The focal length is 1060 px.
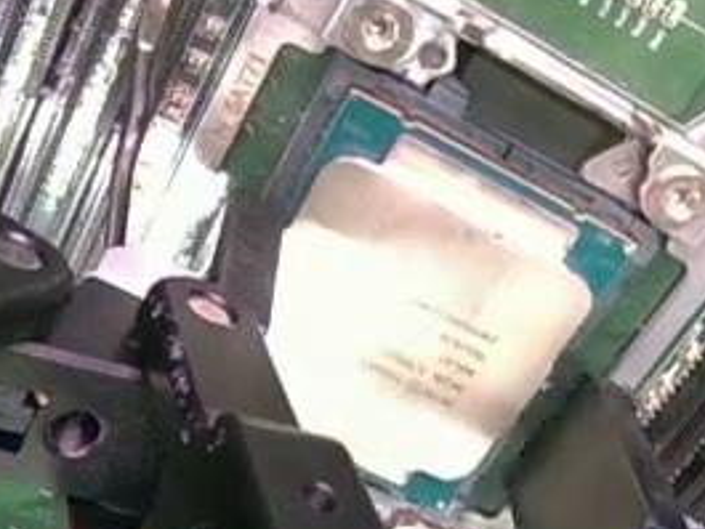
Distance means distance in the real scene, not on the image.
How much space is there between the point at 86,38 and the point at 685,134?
0.082 meters

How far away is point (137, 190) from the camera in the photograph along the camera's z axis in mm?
152

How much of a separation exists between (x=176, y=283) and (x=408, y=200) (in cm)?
4.3

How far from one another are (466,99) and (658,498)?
0.059m

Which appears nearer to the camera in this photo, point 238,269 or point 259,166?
point 238,269

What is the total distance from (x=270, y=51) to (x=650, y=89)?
5.2cm

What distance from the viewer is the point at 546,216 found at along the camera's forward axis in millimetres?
147

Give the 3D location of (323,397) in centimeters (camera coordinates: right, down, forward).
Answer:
(-0.4, 2.0, 15.8)

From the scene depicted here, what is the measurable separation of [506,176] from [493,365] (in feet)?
0.093

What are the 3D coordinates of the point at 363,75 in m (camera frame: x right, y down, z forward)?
(0.001, -0.024, 0.142)

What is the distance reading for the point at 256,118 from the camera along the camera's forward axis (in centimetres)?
14.8

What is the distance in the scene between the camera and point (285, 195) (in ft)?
0.485

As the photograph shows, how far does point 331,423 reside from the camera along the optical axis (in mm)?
160

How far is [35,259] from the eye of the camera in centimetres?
10.5

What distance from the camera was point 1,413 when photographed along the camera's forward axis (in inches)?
3.96

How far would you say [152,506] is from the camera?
0.321 feet

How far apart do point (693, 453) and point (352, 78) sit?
82 mm

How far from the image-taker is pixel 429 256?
5.84 inches

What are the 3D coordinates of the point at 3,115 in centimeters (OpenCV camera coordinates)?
(-4.8, -2.0, 14.8)

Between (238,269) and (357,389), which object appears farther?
(357,389)
